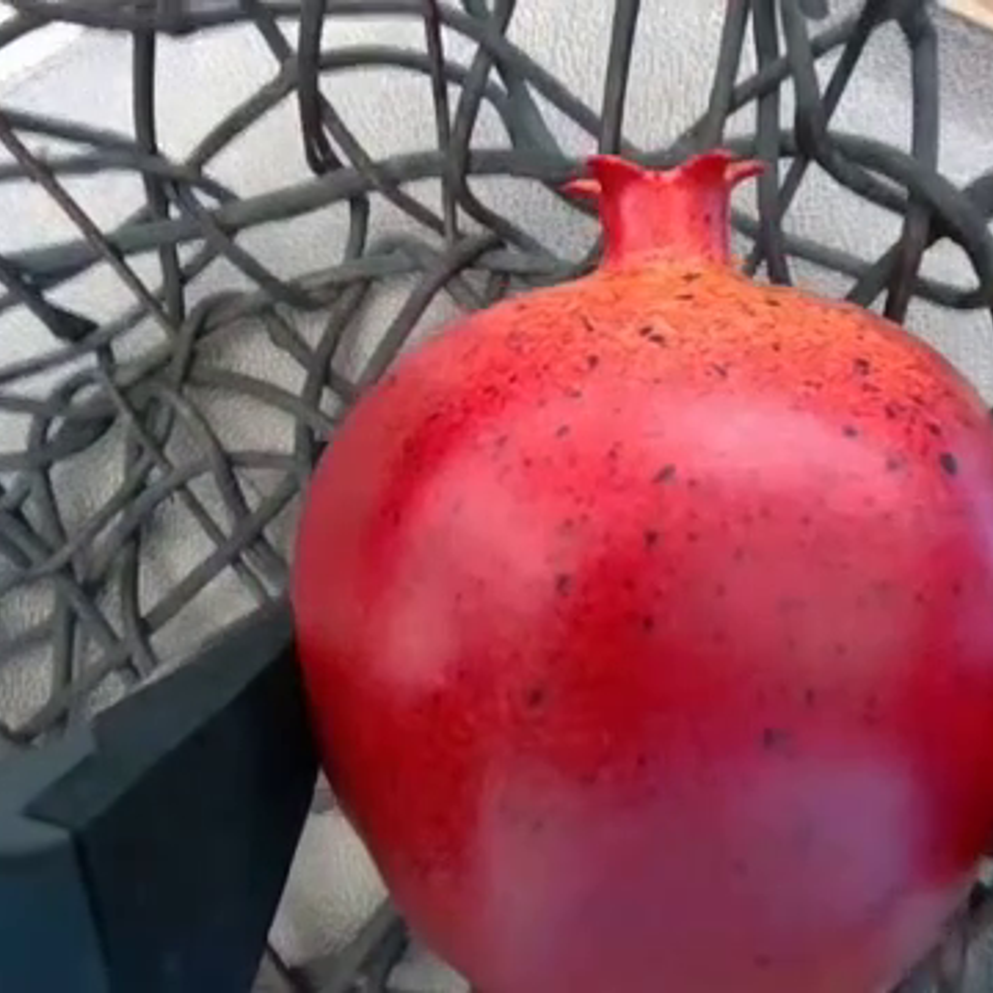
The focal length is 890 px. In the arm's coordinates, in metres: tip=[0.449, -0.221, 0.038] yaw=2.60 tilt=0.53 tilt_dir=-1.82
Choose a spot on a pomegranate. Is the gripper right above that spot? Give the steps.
Pomegranate: at (671, 641)
Spot straight below the gripper: (641, 641)
Error right in the image ~ 0.005 m
Error up in the image ~ 0.002 m
Image right, in the arm's axes = (cos(yaw), sin(yaw)) = (cos(2.60), sin(2.60)) = (-0.857, 0.516)
Image up, in the arm's axes = (-sin(yaw), cos(yaw)) = (-0.516, -0.857)
Move = error right * image right + error up * image up = 0.005 * (-0.857, 0.516) + 0.002 * (-0.516, -0.857) = (-0.005, 0.001) m
Goal = tip + move = (0.449, -0.221) + (-0.005, 0.001) = (0.444, -0.220) m
Distance to move = sqrt((-0.005)**2 + 0.001**2) = 0.005 m
Lined up (within 0.02 m)? 0.005 < 0.02, so yes
